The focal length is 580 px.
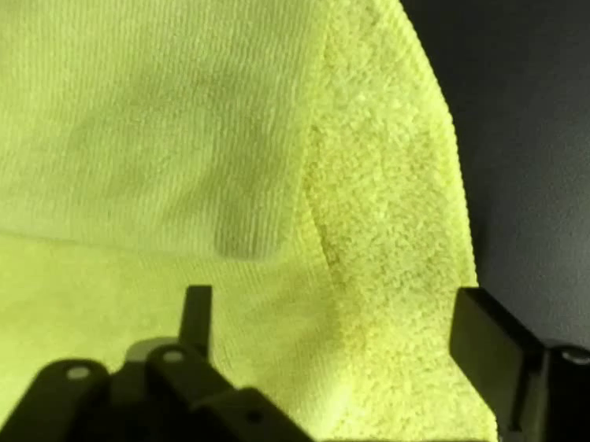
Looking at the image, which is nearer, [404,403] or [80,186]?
[80,186]

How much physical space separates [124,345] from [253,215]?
0.07 metres

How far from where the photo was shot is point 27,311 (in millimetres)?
197

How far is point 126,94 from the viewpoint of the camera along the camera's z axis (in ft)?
0.55

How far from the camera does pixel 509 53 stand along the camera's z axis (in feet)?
0.58

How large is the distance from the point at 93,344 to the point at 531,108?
16.2cm

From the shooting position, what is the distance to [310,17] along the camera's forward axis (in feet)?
0.54

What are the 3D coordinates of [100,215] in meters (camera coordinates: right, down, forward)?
(-0.060, -0.002, 0.172)

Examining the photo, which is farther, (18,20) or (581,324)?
(581,324)

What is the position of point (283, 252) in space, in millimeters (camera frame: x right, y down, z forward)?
(-4, 10, 177)

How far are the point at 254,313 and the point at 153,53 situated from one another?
0.287 ft

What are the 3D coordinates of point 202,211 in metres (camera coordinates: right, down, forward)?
(-0.028, -0.003, 0.172)

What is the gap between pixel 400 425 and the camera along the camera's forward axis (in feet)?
0.65

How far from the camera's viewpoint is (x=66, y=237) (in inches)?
6.87

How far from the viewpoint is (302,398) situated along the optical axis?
19.1 cm

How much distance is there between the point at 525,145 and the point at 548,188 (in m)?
0.01

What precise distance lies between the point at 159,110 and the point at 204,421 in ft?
0.34

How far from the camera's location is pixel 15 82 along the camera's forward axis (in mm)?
165

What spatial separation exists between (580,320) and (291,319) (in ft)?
0.30

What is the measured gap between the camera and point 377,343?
19.0 cm

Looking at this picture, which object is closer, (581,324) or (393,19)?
(393,19)
